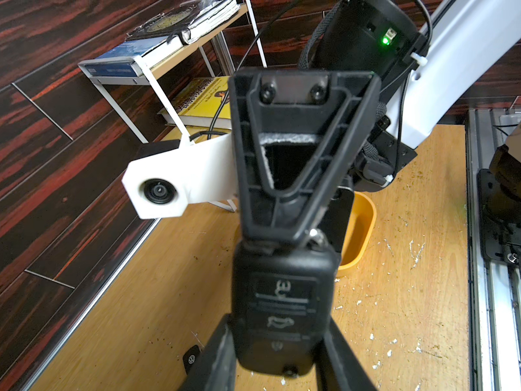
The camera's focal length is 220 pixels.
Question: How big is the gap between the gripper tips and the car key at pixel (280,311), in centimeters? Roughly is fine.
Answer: roughly 3 cm

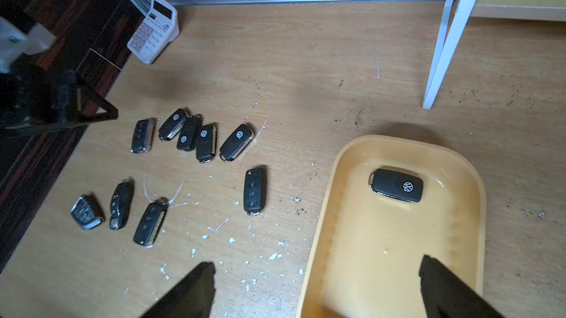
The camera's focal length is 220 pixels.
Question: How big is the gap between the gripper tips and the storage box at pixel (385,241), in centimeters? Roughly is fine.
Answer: roughly 23 cm

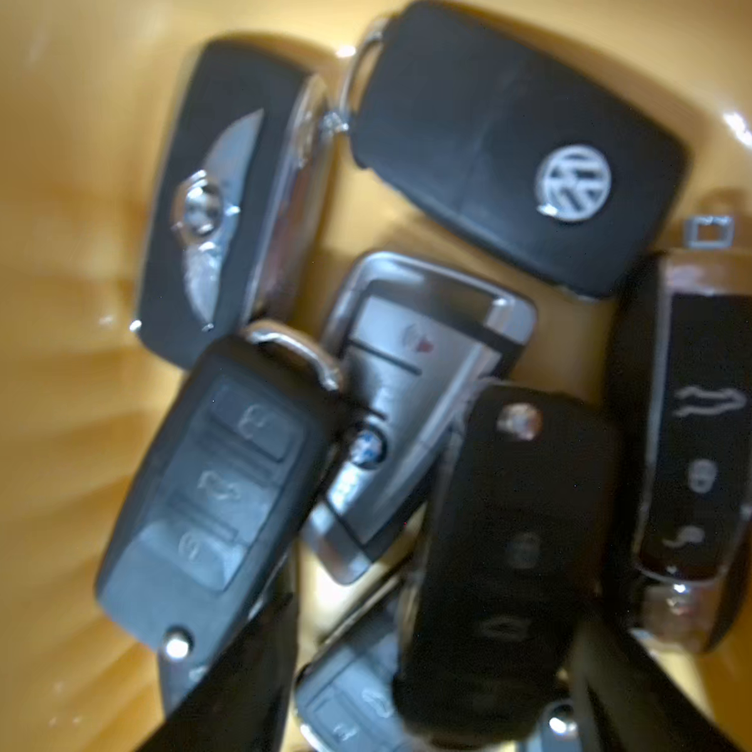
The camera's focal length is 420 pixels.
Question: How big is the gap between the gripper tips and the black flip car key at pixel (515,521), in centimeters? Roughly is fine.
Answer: roughly 3 cm

